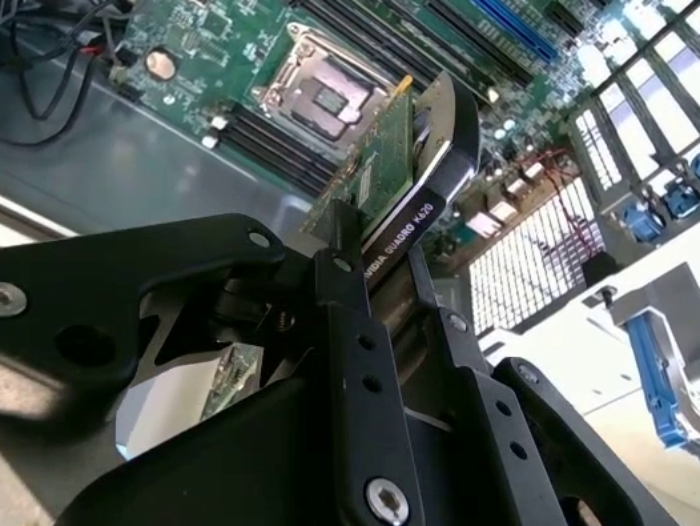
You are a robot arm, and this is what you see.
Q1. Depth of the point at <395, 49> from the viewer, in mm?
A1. Somewhere near 350 millimetres.

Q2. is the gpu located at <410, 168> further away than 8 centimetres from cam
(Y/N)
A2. Y

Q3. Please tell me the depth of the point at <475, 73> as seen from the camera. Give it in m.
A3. I'd say 0.355 metres.

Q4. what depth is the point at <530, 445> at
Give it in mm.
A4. That's 82 millimetres.

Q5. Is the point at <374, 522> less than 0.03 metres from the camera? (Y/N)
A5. N

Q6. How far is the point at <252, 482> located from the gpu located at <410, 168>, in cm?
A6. Best guess: 8.5 centimetres.

